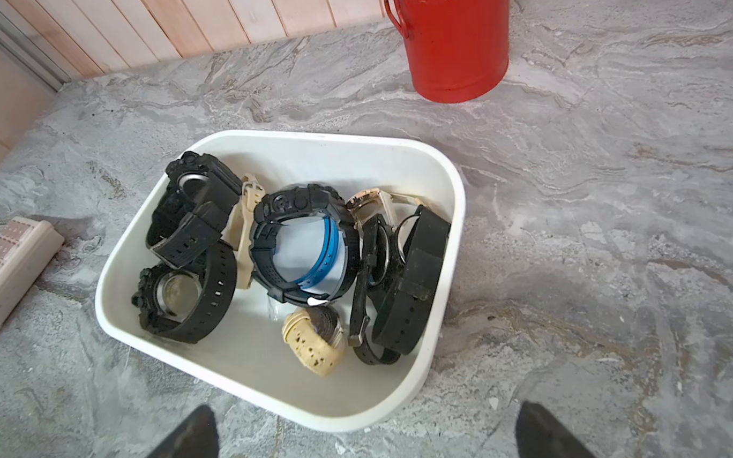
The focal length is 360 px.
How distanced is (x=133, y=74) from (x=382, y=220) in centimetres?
58.0

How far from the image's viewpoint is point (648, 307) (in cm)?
20.9

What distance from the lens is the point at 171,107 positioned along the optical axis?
0.50 metres

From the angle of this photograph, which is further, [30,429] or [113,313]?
[30,429]

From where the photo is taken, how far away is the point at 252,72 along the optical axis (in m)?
0.47

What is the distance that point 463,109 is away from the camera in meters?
0.33

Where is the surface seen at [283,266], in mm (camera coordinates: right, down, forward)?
(-66, 27, 284)

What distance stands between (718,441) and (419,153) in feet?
0.68

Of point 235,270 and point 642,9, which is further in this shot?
point 642,9

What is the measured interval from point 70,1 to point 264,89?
37.3 centimetres

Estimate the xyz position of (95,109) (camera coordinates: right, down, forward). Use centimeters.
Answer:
(-43.0, -17.9, 57.3)

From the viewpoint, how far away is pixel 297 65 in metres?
0.45

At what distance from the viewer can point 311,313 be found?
0.24m

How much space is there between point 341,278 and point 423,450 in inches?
4.22

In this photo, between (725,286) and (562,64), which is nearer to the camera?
(725,286)

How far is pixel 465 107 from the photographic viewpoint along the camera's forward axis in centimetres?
32.7

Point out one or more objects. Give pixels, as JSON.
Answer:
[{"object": "storage box", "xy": [267, 376]}]

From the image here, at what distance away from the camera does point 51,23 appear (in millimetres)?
587
